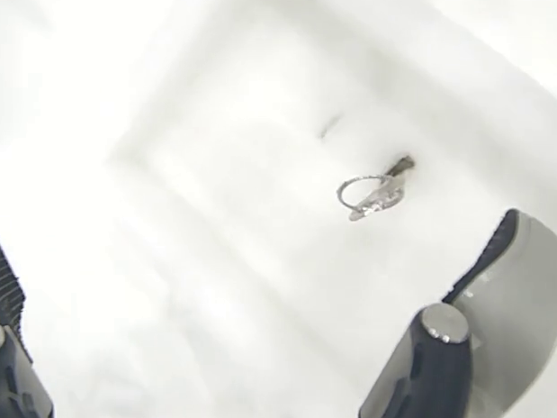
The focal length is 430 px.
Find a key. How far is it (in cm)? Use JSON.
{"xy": [373, 189], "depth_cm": 19.3}
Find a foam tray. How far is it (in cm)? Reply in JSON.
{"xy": [496, 96], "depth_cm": 16.2}
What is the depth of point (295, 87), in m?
0.200
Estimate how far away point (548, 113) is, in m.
0.157
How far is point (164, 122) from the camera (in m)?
0.226
